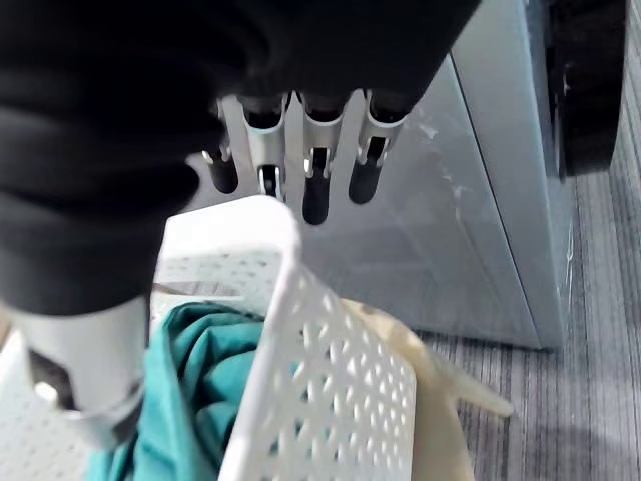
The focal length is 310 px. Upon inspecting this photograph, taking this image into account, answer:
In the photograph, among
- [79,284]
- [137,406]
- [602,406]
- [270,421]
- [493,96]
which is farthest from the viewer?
[602,406]

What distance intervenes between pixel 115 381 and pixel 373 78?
94mm

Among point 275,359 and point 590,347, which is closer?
point 275,359

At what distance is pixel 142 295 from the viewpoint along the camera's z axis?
0.238 ft

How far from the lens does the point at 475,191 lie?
0.244 meters

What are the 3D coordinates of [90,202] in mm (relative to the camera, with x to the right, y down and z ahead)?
(-37, -9, 53)

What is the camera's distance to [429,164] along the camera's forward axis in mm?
234

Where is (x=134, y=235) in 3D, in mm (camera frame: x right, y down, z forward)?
(-35, -4, 61)

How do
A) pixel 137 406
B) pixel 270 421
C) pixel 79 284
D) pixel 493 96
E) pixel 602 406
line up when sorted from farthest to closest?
pixel 602 406, pixel 493 96, pixel 270 421, pixel 137 406, pixel 79 284

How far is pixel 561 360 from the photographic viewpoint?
49.4 cm

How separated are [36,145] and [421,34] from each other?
0.070 m

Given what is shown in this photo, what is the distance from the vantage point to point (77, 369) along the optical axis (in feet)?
0.227

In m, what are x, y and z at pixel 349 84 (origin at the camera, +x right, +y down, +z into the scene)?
(0.008, -0.040, 0.073)

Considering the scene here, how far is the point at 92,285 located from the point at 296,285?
0.076m

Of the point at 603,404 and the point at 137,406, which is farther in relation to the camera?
the point at 603,404

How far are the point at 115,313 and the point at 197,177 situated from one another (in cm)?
3.4

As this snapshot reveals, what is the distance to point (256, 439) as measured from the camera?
0.102m

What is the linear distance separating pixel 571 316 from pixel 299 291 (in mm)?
582

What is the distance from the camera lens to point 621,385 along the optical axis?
1.459 feet

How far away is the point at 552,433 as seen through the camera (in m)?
0.461

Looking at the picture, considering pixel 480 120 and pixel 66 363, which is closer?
pixel 66 363

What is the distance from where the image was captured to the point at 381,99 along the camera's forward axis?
0.107 metres

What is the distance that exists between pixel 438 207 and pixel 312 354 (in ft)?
0.652
